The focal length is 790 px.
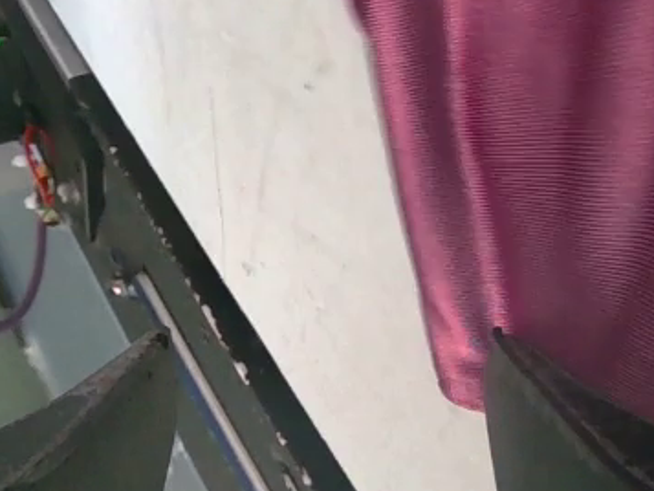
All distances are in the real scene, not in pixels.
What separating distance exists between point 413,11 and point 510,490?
0.085 m

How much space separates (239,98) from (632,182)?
0.141m

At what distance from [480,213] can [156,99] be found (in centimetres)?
18.2

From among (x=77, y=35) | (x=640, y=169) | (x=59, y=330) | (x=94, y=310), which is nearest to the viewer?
(x=640, y=169)

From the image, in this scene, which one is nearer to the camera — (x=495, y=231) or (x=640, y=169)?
(x=640, y=169)

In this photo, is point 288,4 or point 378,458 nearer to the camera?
point 288,4

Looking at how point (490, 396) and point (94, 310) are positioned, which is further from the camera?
point (94, 310)

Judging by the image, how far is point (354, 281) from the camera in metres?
0.209

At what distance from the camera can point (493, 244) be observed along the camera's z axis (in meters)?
0.145

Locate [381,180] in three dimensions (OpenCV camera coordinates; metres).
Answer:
(0.013, -0.015, 0.183)

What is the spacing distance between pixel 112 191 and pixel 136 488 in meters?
0.281

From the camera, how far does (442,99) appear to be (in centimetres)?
14.5

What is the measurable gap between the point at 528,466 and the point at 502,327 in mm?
37

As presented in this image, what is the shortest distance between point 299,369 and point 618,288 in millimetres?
149

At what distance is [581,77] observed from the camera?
4.77 inches

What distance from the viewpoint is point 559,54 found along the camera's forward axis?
123mm

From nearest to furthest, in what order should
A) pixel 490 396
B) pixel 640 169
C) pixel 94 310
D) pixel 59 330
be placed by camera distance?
pixel 640 169
pixel 490 396
pixel 94 310
pixel 59 330

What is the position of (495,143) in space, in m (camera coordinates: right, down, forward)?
(0.030, -0.018, 0.138)

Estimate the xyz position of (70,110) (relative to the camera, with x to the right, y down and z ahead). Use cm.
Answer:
(-12.3, -6.4, 38.1)

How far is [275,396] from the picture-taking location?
288 mm

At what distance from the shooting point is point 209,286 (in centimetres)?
31.5

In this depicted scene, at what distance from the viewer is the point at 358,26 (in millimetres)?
157

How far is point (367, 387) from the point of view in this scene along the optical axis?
22.2 cm
